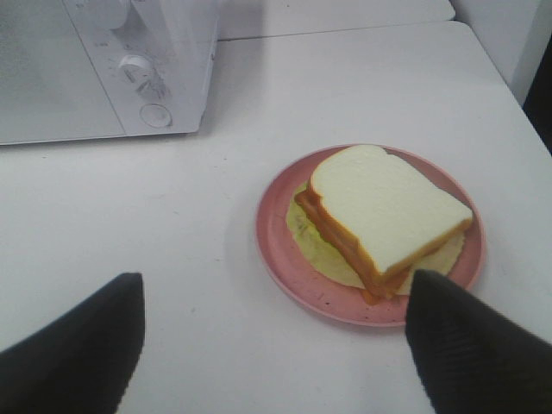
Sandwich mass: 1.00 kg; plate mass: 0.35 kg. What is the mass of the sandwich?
The mass of the sandwich is 1.00 kg.
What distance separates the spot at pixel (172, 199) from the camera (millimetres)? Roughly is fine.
490 mm.
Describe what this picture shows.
A sandwich sits on a round pink plate on a white surface, with a grey appliance that looks like a microwave behind it and two dark gripper fingers in the foreground.
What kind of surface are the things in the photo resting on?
They are resting on a plain white surface that looks like a countertop or table.
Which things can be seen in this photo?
A sandwich, a pink plate, a grey appliance with a knob and a round button, and two dark gripper fingers are in view.
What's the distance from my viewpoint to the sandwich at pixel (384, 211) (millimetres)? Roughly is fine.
380 mm.
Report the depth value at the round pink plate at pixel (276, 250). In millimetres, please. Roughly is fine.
429 mm.
